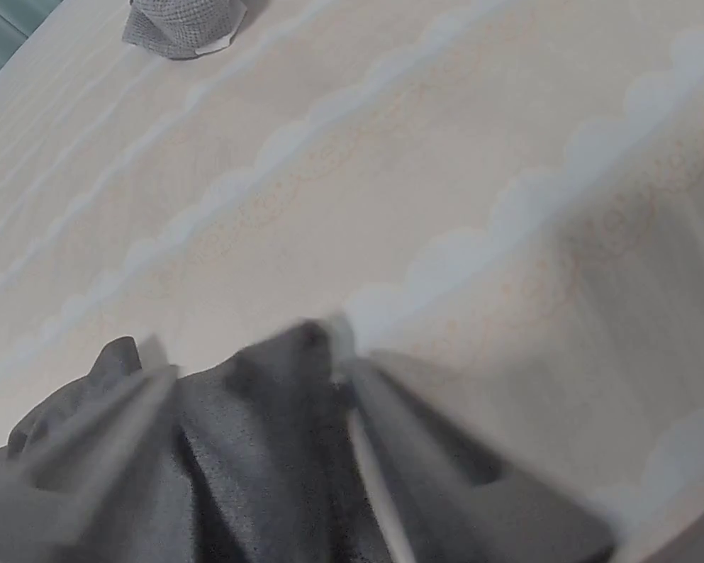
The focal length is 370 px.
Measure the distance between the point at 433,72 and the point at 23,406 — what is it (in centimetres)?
26.3

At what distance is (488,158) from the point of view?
11.1 centimetres

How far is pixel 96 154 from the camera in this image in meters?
0.20

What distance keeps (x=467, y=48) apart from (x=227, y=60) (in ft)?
0.43

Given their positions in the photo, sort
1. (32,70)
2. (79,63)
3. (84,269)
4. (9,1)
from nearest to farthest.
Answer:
(84,269) → (79,63) → (32,70) → (9,1)

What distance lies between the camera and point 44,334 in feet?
0.54

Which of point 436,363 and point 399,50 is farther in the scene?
point 399,50

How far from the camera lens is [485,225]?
0.351ft

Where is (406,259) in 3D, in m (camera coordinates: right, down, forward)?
(0.016, -0.006, 0.113)

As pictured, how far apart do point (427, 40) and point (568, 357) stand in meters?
0.12

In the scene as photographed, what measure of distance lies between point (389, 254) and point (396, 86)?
6.7cm

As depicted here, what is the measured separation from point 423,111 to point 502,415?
97mm

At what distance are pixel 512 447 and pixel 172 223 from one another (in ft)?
0.49

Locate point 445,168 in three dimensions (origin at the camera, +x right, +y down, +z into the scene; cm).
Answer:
(3.1, -3.4, 11.5)

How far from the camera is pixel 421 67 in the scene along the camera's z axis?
127 mm

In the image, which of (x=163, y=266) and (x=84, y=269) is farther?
(x=84, y=269)

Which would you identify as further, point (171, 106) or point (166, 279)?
point (171, 106)

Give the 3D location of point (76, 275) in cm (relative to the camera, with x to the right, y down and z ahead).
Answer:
(-14.8, 0.5, 16.7)

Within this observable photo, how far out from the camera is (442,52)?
12.5 centimetres

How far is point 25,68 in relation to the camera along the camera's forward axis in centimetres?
45.3

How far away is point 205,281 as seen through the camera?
13.5 cm

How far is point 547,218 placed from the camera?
0.331 feet

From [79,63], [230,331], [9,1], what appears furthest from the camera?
[9,1]
